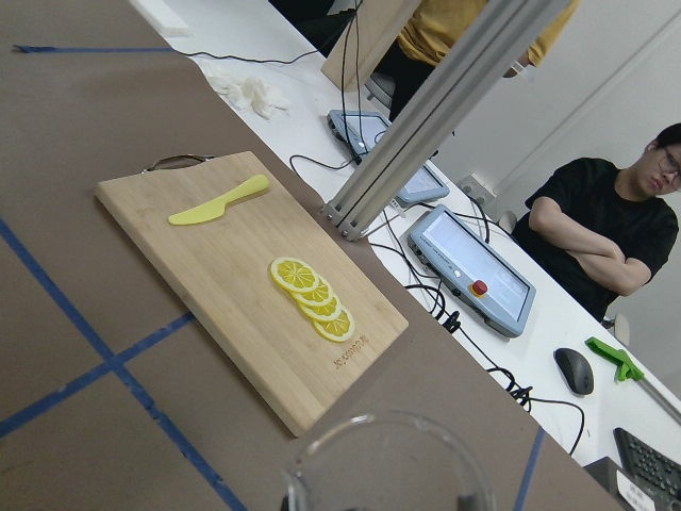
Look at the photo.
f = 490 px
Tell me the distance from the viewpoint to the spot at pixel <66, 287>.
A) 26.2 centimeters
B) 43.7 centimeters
B
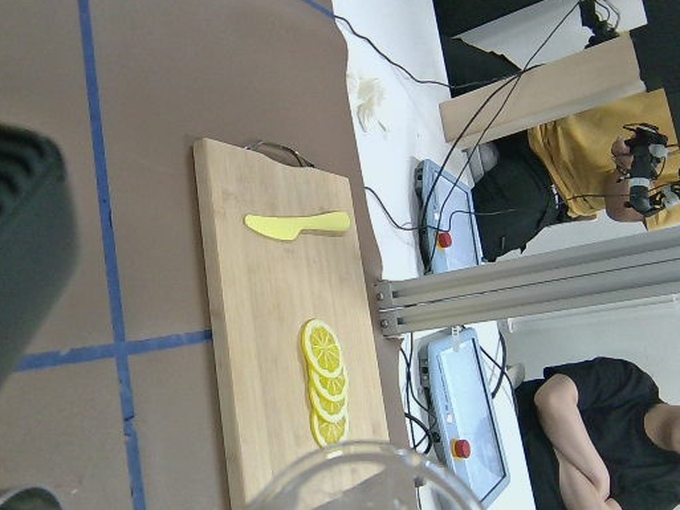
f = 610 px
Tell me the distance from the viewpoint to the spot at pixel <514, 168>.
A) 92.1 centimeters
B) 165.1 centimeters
B
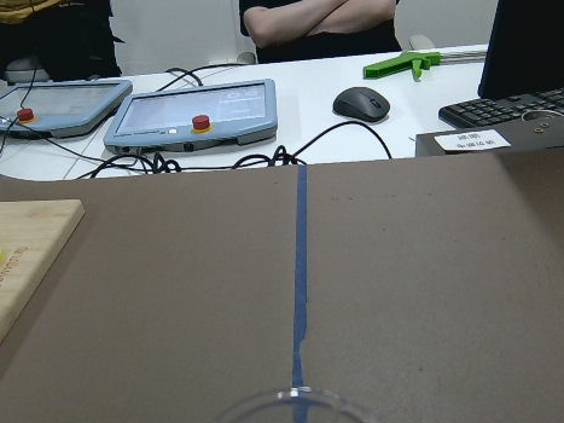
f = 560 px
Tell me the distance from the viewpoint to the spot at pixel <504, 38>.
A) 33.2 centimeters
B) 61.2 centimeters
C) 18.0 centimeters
B
